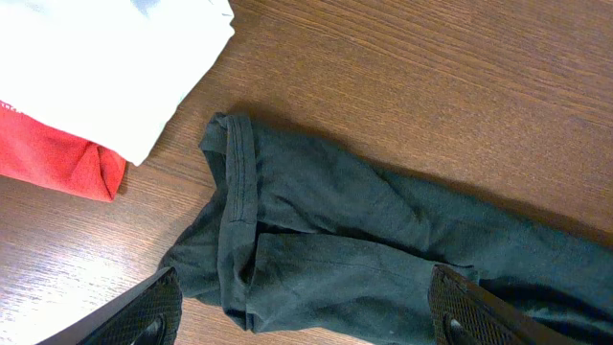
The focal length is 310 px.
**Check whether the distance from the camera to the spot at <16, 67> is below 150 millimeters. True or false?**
False.

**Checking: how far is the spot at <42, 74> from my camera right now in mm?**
213

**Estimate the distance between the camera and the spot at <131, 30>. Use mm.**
219

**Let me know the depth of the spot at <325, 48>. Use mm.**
286

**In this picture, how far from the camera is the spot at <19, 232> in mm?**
291

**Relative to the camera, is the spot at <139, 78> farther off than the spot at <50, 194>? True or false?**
False.

